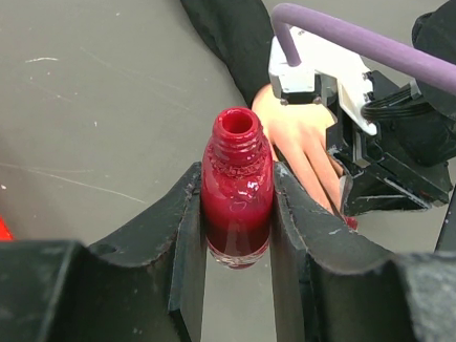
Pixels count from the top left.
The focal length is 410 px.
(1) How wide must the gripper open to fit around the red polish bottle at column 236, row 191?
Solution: Close to 1.9 centimetres.
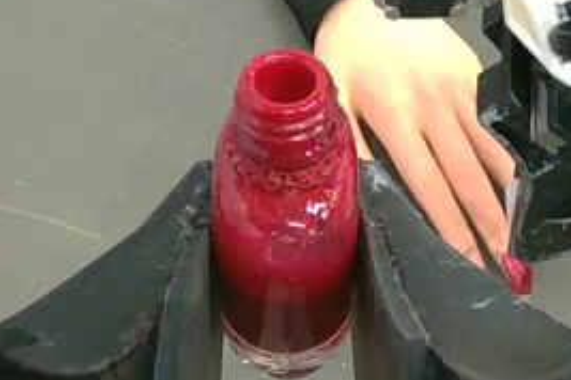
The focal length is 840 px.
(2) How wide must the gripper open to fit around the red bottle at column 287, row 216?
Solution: Close to 1.9 centimetres.
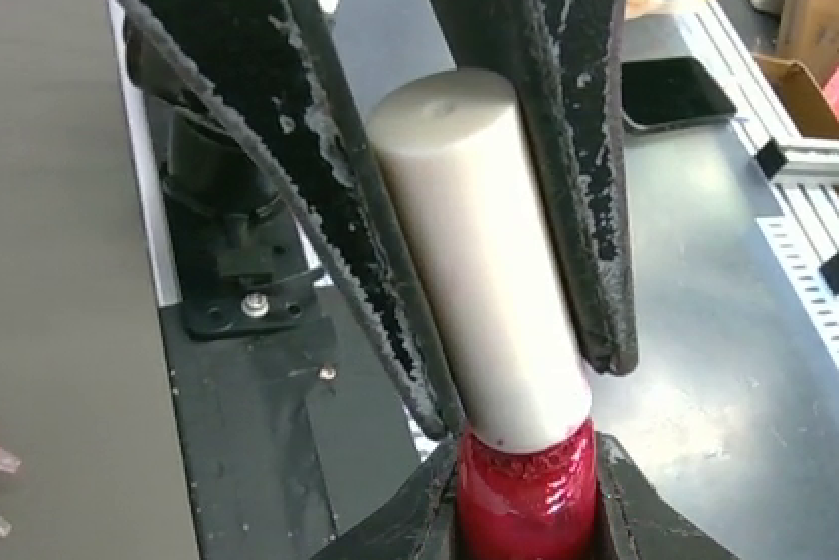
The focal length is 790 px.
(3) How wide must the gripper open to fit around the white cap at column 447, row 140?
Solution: Close to 1.4 centimetres.
